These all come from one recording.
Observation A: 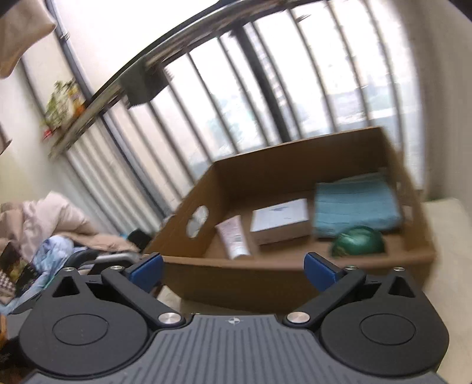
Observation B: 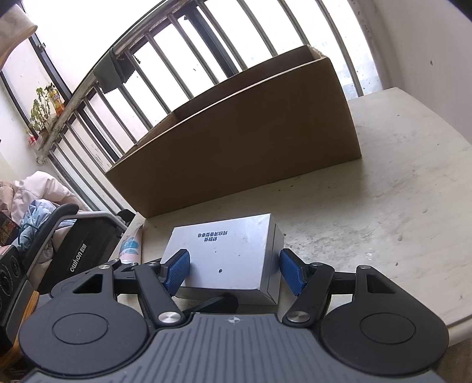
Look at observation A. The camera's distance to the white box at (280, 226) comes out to 354mm.
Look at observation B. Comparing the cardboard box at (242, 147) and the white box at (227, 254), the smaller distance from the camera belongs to the white box.
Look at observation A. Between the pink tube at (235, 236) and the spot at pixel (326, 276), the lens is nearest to the spot at pixel (326, 276).
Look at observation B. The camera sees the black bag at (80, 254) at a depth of 462mm.
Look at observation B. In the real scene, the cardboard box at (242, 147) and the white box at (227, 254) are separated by 146mm, point to point.
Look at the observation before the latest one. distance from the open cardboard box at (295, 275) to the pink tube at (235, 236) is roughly 228mm
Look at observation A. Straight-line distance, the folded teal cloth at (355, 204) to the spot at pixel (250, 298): 234mm.
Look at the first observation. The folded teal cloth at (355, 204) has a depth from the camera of 336mm.
